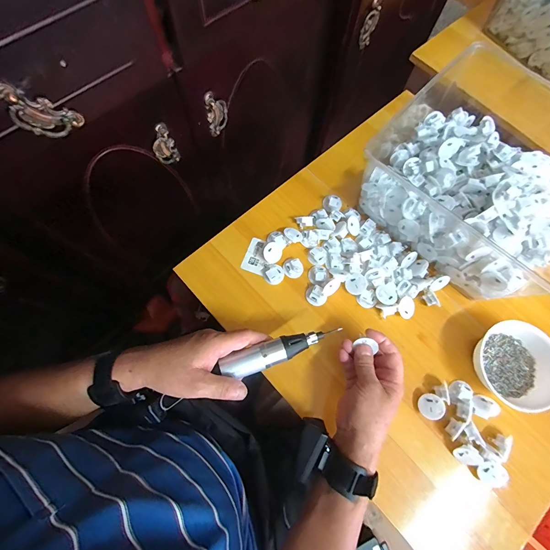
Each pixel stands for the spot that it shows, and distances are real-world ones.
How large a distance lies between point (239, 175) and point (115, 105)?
0.369m

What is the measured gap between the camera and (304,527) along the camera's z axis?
13.17 inches

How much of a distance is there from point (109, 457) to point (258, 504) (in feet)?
0.830

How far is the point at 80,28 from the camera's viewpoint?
315 millimetres

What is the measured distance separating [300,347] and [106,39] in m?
0.423

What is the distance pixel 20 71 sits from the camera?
0.989ft

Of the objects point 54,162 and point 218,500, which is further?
point 54,162

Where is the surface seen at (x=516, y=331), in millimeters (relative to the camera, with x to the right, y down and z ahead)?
(355, 83, 441)

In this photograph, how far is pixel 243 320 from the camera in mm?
459

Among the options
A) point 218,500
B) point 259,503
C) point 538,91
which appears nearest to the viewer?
point 218,500

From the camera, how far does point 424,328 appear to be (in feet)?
1.547

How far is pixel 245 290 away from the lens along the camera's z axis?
1.553 feet

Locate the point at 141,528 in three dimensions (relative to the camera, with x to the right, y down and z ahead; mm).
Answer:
(-114, 216, 256)

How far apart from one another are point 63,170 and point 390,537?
79.8 cm

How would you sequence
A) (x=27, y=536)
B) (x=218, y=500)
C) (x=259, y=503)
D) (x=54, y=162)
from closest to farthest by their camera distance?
(x=27, y=536) < (x=218, y=500) < (x=54, y=162) < (x=259, y=503)

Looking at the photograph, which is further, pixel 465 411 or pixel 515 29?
pixel 515 29

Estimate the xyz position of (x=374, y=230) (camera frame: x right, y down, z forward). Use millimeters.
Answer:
(168, -75, 508)

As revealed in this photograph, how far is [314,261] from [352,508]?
0.323 meters

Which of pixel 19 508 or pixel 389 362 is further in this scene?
pixel 389 362

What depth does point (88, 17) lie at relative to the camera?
1.027 ft

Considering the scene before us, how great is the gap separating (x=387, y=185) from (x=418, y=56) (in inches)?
15.30

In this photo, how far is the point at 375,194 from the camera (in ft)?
1.520

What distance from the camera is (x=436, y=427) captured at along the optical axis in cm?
43.0
